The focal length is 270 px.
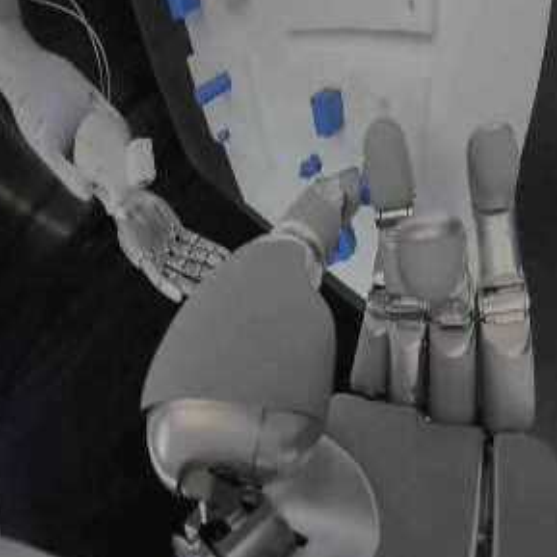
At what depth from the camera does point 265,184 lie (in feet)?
1.066

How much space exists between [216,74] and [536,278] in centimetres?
33.6

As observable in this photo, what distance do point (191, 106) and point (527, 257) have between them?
0.502 metres

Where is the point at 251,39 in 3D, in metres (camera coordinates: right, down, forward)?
(-0.032, -0.163, 0.190)

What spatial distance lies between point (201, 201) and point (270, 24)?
1068 mm

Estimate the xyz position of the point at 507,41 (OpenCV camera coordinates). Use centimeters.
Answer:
(9.3, -8.1, 6.1)

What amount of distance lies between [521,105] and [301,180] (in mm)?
201

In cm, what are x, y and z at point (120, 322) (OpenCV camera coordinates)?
(-64.5, 15.1, 98.0)

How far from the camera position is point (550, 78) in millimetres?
55

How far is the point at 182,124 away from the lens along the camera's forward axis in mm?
528

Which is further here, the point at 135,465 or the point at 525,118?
the point at 135,465

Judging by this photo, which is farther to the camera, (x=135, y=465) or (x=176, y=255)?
(x=135, y=465)

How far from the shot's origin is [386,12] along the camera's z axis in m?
0.092

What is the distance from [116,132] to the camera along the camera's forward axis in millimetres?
299

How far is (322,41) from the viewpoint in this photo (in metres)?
0.139

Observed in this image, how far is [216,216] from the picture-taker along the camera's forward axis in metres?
1.085

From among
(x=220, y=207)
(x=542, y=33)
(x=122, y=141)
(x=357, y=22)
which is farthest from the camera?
(x=220, y=207)

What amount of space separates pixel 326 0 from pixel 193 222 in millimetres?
1078

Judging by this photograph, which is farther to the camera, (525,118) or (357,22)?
(357,22)

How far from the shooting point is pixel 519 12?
50 millimetres

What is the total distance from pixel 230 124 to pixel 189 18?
12.8 centimetres

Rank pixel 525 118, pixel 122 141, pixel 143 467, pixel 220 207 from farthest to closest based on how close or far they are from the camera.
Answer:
pixel 220 207 > pixel 143 467 > pixel 122 141 > pixel 525 118

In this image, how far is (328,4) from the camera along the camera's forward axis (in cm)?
11.5
